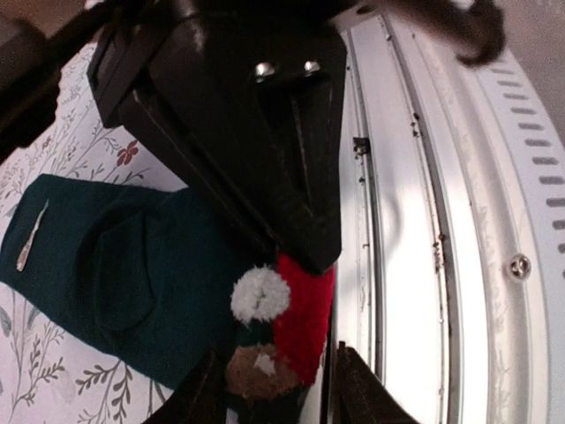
Carrying the white pompom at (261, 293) to the teal fabric at (134, 268) means a horizontal move to the left in the frame.
Gripper direction (vertical, image) to get closer to the teal fabric at (134, 268): up.
